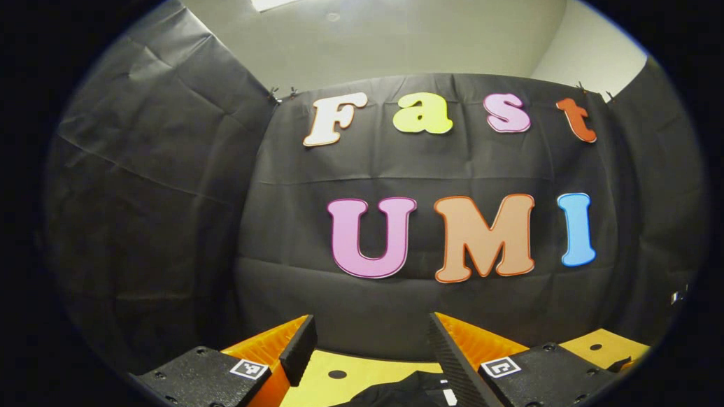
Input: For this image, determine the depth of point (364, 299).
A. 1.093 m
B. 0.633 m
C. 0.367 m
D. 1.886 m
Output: B. 0.633 m
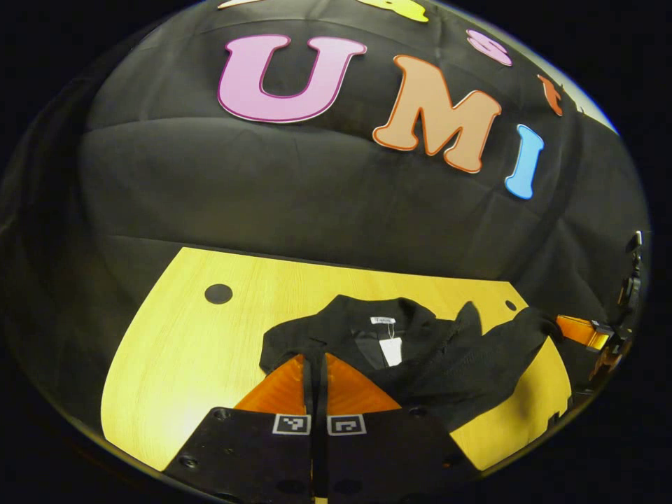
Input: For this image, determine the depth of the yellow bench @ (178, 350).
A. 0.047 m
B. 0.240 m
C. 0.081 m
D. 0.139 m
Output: B. 0.240 m
